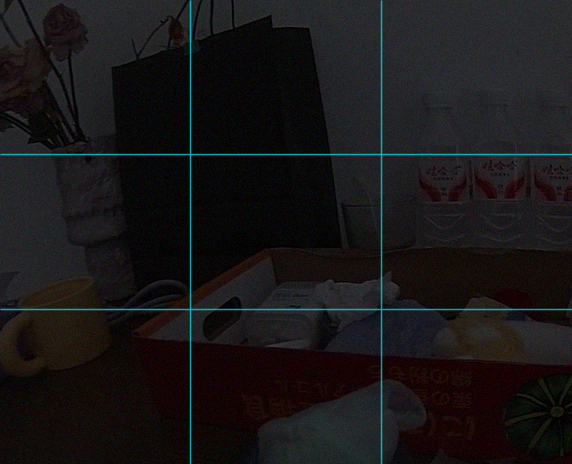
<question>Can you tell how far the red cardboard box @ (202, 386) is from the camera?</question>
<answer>33 cm</answer>
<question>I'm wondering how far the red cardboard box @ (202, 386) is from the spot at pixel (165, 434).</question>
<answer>5 cm</answer>
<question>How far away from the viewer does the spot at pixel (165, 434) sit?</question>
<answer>34 cm</answer>
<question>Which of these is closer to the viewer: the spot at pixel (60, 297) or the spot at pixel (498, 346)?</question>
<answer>the spot at pixel (498, 346)</answer>
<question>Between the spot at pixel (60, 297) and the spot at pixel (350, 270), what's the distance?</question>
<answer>34 cm</answer>
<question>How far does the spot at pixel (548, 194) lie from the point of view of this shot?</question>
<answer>46 cm</answer>
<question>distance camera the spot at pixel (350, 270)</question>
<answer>51 cm</answer>
